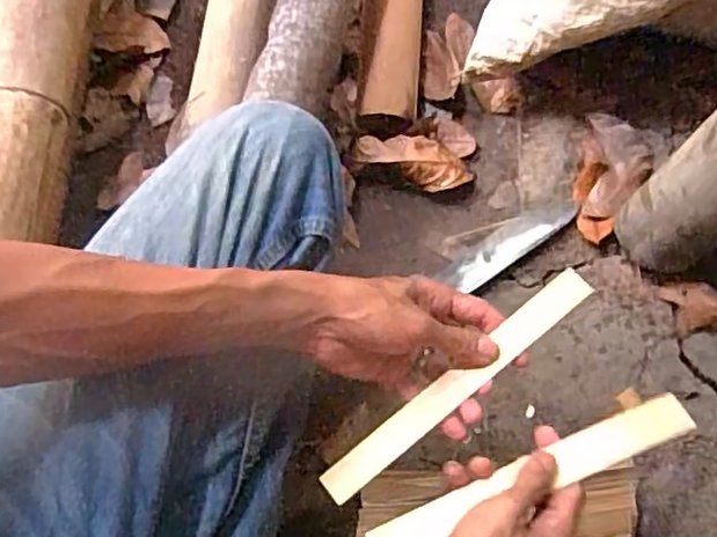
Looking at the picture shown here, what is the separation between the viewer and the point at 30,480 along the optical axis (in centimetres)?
42.0

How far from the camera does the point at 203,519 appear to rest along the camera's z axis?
1.544 feet

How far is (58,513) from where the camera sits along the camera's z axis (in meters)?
0.41

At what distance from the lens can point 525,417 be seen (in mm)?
661

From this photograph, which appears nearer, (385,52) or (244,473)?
(244,473)

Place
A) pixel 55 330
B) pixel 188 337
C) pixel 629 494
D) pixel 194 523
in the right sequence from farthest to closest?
pixel 629 494 → pixel 194 523 → pixel 188 337 → pixel 55 330

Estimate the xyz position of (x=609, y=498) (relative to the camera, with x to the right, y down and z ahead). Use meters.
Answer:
(0.205, 0.188, 0.589)

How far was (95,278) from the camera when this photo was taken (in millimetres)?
392

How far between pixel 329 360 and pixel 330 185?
0.402 feet

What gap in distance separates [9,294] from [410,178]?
17.11 inches

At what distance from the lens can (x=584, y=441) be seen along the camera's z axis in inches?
18.91

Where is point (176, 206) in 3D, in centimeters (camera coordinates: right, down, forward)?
(-12.0, -4.1, 47.6)

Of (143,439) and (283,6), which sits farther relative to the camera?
(283,6)

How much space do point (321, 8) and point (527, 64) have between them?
0.687 feet

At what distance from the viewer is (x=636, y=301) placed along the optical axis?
686mm

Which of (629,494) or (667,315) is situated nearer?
(629,494)

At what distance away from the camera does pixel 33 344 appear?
0.38m

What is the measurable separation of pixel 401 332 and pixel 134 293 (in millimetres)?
167

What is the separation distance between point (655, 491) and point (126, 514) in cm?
45.9

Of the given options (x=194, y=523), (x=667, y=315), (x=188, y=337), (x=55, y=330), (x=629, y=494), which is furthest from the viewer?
(x=667, y=315)

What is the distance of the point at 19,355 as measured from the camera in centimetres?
37.7

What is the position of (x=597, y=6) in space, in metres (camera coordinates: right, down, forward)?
(0.209, -0.230, 0.633)

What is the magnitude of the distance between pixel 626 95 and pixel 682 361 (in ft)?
0.91
